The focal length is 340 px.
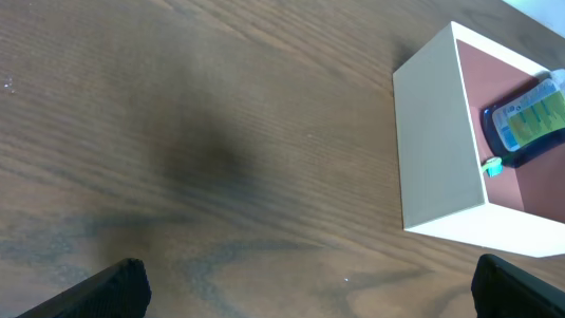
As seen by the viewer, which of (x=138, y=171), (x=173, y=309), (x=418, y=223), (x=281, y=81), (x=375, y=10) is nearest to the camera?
(x=173, y=309)

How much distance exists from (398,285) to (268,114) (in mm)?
188

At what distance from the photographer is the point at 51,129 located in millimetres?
237

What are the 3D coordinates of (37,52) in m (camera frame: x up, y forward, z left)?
(0.077, 0.253, 0.175)

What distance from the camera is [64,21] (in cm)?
27.0

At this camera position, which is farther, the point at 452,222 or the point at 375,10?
the point at 375,10

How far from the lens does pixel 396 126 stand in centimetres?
36.6

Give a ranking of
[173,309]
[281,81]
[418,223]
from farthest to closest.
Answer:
[281,81], [418,223], [173,309]

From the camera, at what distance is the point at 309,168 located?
30.4 centimetres

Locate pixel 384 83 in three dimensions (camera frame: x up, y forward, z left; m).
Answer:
(0.086, 0.386, -0.118)

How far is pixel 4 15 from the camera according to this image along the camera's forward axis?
25.5 centimetres

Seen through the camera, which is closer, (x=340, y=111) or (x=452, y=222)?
(x=452, y=222)

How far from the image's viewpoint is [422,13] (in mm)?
479

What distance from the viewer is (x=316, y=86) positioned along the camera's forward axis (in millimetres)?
345

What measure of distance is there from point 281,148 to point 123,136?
0.406ft

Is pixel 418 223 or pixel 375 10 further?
pixel 375 10

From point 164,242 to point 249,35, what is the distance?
0.684 ft

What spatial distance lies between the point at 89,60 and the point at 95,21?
3.8 cm

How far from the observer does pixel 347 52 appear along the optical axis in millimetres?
383

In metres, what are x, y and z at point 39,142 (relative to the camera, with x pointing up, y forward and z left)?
(0.011, 0.232, 0.158)

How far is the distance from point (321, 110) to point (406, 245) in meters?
0.150

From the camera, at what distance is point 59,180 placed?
0.228 meters

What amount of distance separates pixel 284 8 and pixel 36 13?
0.222m
